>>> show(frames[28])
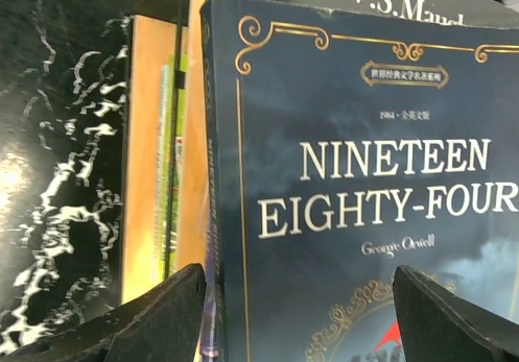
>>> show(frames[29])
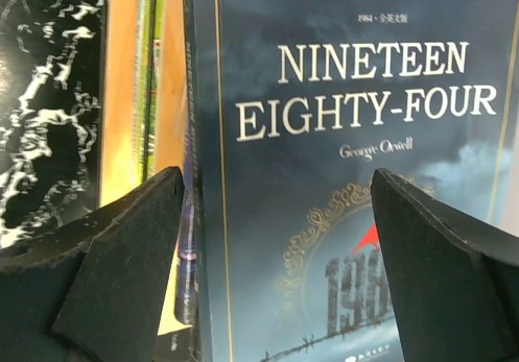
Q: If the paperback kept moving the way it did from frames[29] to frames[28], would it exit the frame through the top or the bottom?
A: The bottom
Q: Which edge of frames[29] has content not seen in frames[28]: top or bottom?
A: Bottom
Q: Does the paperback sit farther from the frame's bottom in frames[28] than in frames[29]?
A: No
